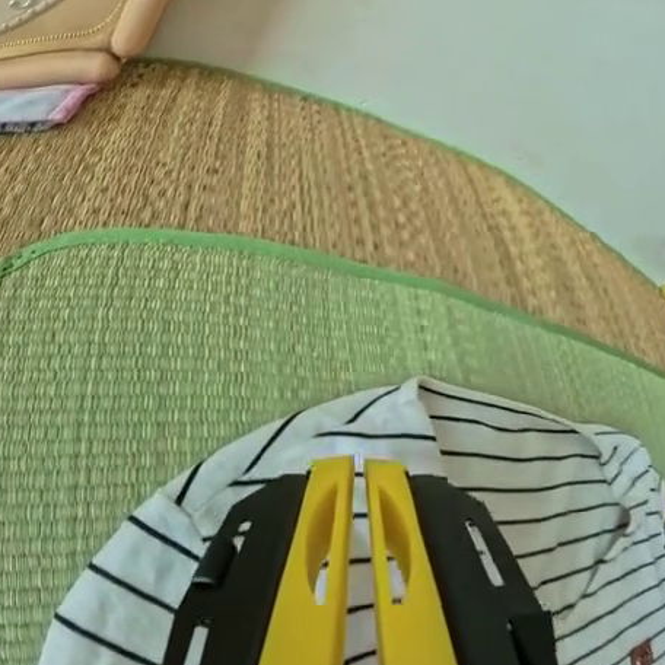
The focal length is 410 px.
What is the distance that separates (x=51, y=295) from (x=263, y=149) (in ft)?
0.685

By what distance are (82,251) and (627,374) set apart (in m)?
0.541

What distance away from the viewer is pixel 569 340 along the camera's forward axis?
1.258 feet

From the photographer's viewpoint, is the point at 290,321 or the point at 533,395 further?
the point at 533,395

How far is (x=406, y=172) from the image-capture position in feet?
1.355

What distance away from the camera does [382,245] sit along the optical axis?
1.067 ft

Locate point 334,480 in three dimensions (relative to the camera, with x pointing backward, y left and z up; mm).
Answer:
(-106, 0, -39)

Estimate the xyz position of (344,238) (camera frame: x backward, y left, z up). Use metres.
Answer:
(-0.310, -0.008, 0.070)

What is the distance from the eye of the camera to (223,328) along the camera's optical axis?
223mm

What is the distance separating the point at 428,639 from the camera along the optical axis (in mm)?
57

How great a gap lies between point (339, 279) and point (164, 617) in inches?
8.74

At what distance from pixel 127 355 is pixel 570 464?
31.3 centimetres

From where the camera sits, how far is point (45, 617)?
112 millimetres

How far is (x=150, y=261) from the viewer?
0.231 meters

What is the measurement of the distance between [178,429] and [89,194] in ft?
0.574

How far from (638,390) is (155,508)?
1.708 feet

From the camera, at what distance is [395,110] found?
1.560 ft

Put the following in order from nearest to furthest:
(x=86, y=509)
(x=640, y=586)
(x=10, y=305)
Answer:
(x=86, y=509), (x=10, y=305), (x=640, y=586)

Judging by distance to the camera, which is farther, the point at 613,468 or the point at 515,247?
the point at 515,247

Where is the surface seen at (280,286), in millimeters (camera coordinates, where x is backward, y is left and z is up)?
(-256, 31, 29)

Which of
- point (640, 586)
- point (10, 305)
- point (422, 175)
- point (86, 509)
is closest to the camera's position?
point (86, 509)

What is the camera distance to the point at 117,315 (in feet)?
0.668
